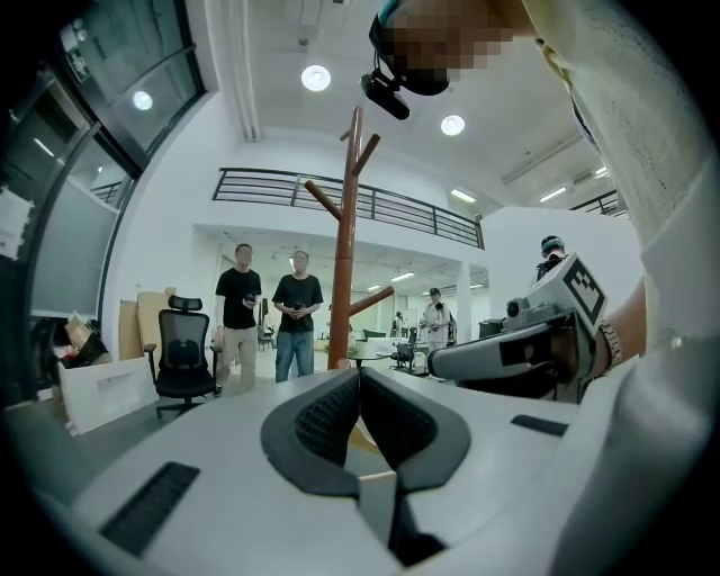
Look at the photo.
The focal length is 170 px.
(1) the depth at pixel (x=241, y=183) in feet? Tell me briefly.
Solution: 8.9 feet from the camera.
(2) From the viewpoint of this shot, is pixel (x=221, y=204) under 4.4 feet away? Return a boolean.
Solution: false
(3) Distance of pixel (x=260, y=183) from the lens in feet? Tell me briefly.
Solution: Looks like 9.4 feet.
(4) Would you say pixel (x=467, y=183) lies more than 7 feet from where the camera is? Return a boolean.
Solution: true
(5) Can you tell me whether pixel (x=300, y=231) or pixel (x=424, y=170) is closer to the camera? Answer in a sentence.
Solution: It looks like pixel (x=300, y=231) is nearer.
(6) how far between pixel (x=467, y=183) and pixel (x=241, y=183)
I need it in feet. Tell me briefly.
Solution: About 18.1 feet, straight-line.
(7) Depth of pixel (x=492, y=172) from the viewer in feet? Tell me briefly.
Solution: 10.9 feet, roughly.
